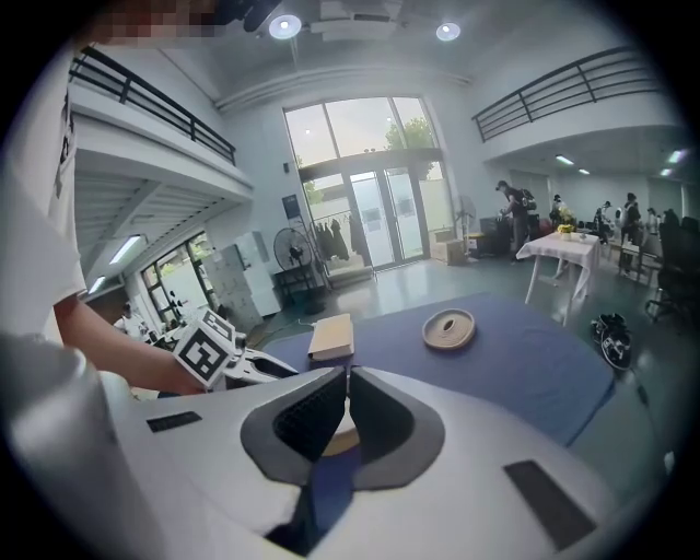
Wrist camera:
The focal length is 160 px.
In this image, the depth of the surface at [351, 211] is roughly 356 cm.
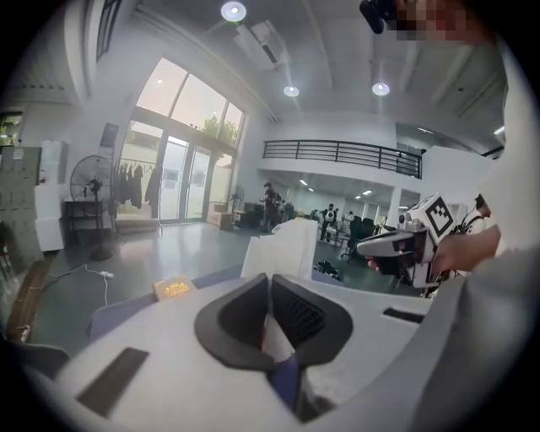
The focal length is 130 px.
In this image, the depth of the surface at [189, 138] is roughly 297 cm.
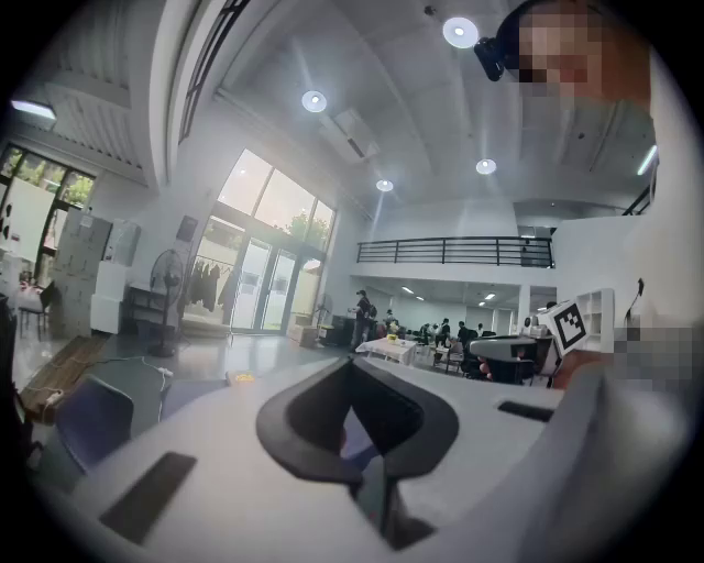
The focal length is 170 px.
In this image, the depth of the surface at [343, 220] is roughly 590 cm.
